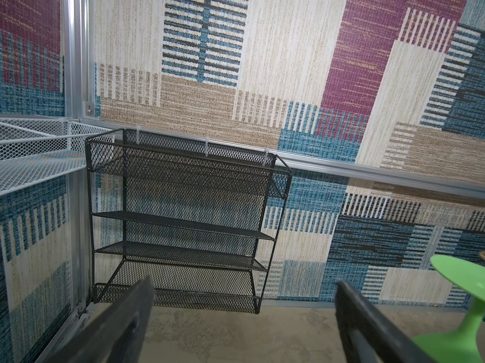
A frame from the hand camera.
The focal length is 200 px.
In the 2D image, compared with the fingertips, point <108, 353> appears lower.
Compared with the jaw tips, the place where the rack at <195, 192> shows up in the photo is higher.
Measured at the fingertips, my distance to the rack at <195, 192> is 42 centimeters.
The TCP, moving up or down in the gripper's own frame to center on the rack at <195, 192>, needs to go 17 centimeters down.
